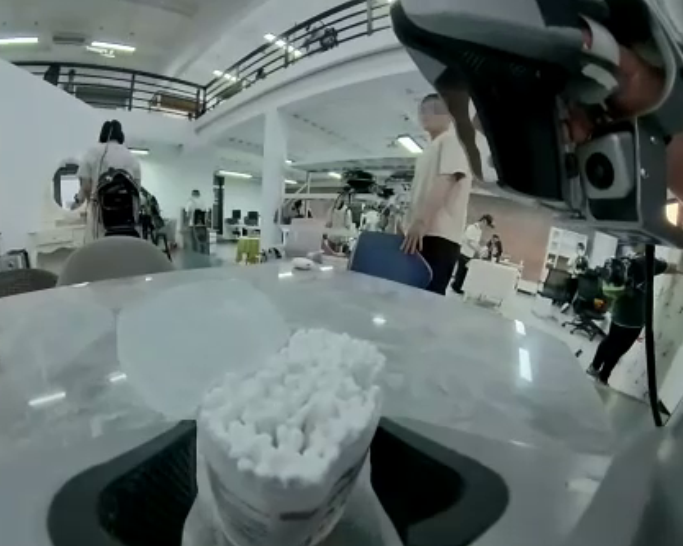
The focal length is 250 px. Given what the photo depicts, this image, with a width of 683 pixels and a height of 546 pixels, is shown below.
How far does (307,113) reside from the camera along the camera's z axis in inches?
145.20

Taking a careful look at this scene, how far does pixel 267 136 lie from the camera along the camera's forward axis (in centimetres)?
325.7

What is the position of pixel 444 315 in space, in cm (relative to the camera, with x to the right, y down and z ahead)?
(17.2, 6.8, 40.7)

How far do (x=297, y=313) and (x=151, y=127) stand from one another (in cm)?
551.1

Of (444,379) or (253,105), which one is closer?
(444,379)

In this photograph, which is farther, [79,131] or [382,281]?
[79,131]

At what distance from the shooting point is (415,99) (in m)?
2.98

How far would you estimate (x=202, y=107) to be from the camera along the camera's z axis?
4286 mm

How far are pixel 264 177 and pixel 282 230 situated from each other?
2.707ft

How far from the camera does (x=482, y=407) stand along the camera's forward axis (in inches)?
7.39

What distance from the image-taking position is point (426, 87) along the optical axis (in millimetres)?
2551

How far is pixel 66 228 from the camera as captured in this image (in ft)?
5.41

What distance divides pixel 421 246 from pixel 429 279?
16.0cm

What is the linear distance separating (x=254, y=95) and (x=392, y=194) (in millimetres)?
2676

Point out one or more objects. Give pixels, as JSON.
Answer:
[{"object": "cotton swab container", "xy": [285, 455]}, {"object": "lid", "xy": [192, 351]}]

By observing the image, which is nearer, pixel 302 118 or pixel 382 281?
pixel 382 281

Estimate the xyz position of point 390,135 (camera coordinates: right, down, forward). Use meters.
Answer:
(0.971, -2.519, 4.402)

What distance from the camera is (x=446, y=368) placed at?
0.804 ft
